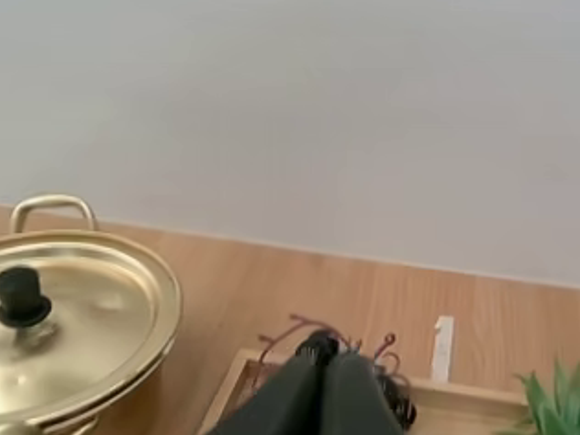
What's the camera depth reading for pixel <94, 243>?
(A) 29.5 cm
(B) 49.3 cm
B

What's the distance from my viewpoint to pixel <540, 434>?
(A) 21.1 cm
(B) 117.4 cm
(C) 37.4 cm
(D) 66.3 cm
C

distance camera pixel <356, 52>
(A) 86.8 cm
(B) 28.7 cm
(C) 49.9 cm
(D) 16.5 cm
C

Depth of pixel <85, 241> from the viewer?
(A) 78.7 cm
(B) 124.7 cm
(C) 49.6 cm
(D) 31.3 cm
C

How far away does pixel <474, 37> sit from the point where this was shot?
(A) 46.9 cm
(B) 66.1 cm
A

